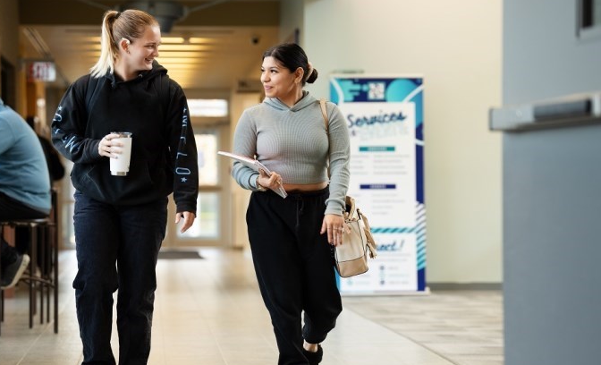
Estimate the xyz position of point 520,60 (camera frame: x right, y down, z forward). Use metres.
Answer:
(0.60, -0.33, 2.67)

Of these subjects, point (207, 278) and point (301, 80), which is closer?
point (301, 80)

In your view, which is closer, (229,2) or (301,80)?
(301,80)

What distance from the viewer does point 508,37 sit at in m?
2.75

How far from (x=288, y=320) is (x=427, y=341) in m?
2.15

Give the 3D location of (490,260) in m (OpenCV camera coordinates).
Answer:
(1.76, 0.73, 9.14)

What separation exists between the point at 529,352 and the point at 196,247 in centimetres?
1706

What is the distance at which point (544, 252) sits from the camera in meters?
2.50

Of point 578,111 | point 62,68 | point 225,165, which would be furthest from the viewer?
point 225,165

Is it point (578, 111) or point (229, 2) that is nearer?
point (578, 111)

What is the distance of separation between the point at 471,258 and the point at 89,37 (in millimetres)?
6385

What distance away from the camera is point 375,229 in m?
8.47

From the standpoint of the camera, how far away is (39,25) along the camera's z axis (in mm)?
11085

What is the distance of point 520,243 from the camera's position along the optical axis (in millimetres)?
2633

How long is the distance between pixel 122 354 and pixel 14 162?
244cm

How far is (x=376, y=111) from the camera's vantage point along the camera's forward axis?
8.47 metres

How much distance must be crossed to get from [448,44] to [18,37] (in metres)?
4.81

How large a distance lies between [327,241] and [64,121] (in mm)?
1110

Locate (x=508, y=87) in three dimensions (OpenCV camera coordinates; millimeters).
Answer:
(578, -265, 2736)

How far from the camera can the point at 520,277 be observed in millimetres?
2628

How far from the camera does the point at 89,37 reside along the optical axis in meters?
13.0

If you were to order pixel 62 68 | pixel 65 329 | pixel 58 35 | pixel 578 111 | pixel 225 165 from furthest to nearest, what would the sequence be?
1. pixel 225 165
2. pixel 62 68
3. pixel 58 35
4. pixel 65 329
5. pixel 578 111

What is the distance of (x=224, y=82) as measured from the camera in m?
18.4
